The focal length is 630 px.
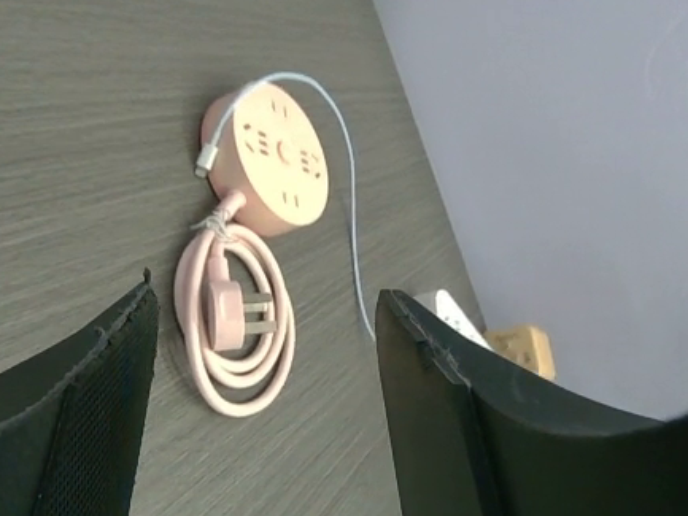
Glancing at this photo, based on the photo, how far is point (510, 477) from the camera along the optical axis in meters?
0.070

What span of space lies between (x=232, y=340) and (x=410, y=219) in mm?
341

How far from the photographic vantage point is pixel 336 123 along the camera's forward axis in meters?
0.549

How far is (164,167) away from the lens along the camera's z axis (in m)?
0.350

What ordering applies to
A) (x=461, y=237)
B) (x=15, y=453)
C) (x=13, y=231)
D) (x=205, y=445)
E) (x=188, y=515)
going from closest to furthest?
(x=15, y=453) < (x=13, y=231) < (x=188, y=515) < (x=205, y=445) < (x=461, y=237)

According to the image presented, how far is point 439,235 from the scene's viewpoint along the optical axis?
685 mm

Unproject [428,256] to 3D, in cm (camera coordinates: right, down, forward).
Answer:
(8.4, -0.2, 64.4)

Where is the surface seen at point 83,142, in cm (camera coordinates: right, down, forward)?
(-13.2, -5.9, 30.3)

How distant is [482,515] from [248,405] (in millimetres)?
283

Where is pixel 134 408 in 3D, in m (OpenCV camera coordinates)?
(-0.041, 0.030, 0.121)

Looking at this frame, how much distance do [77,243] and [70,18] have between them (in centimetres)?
12.7

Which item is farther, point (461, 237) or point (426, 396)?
point (461, 237)

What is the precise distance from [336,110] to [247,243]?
19.6 centimetres

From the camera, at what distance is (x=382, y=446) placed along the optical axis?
0.472 metres

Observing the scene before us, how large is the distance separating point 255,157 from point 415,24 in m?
0.447

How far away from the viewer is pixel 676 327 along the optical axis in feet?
2.299

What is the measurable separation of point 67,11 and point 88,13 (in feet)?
0.046

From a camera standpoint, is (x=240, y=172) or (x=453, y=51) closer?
(x=240, y=172)

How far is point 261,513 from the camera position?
0.347m

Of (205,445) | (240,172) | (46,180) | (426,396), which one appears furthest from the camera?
(240,172)

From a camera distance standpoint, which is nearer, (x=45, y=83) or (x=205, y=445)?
(x=45, y=83)

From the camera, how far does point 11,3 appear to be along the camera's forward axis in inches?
11.20

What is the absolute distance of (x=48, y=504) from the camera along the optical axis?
2.92 inches
